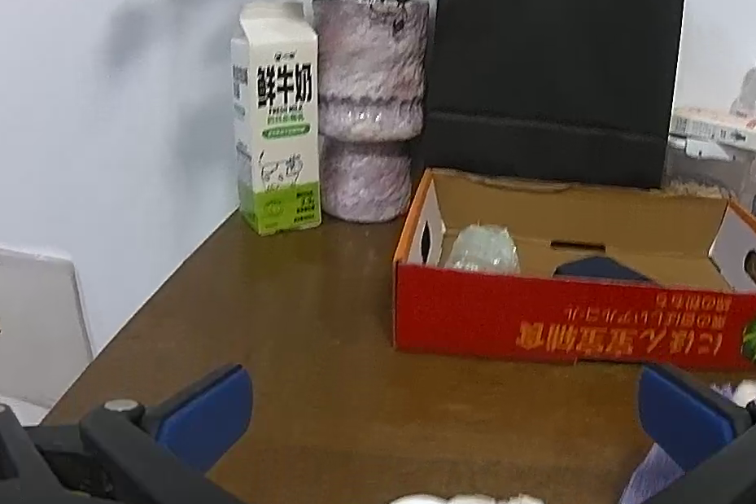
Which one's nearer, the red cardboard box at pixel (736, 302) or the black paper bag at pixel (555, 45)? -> The red cardboard box.
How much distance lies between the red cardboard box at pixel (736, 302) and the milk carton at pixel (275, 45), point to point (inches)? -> 18.2 inches.
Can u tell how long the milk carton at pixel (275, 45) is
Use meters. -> 0.235 meters.
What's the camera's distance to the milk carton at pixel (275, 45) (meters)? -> 0.554 meters.
